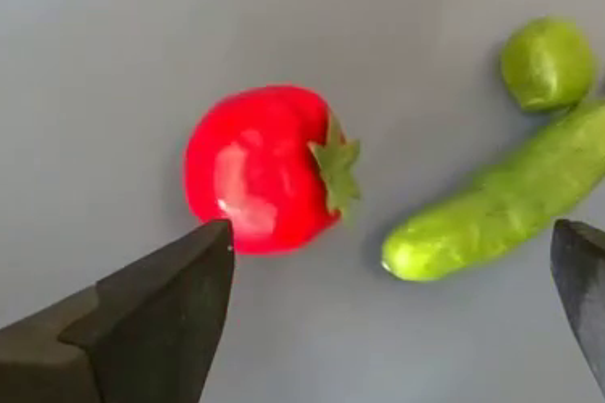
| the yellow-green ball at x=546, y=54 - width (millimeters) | 49 |
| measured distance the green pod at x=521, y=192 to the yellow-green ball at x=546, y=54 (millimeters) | 81 |
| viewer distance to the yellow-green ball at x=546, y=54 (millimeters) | 278 |
